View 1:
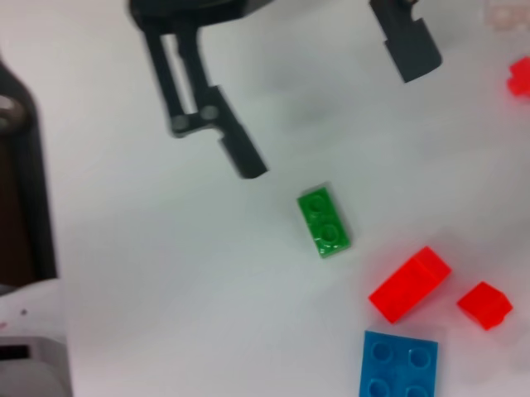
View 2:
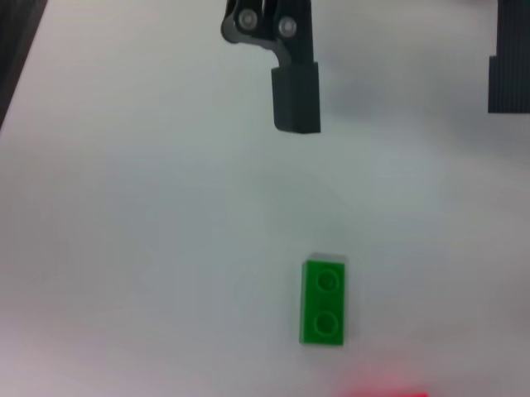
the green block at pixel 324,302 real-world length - 4 cm
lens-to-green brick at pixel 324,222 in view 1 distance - 24 cm
